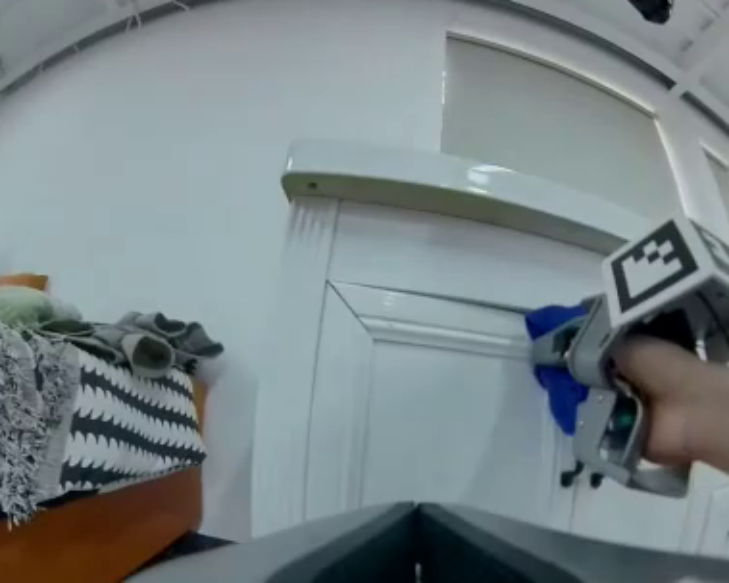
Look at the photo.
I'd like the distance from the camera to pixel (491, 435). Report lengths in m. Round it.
0.24 m
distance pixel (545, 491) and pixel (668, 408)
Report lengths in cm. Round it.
19 cm
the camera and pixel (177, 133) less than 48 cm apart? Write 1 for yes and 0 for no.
0
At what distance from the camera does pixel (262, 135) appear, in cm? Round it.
103 cm
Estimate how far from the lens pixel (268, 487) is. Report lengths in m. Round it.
0.22 m
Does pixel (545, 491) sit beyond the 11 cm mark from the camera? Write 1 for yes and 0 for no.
1
